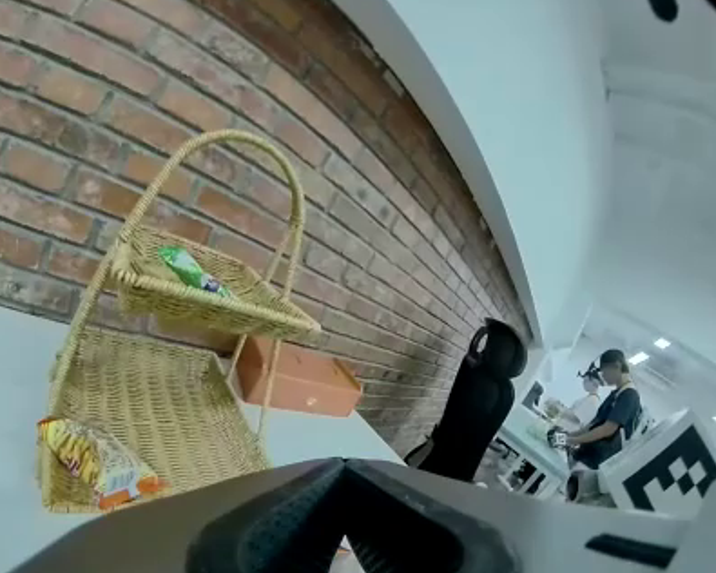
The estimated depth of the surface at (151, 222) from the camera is 36.3 cm.
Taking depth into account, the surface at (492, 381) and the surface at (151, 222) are 95.4 cm apart.
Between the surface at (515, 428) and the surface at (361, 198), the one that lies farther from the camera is the surface at (515, 428).
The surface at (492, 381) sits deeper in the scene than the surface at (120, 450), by 65.2 cm.
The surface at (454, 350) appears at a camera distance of 126.2 cm.
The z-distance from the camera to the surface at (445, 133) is 60.6 cm.
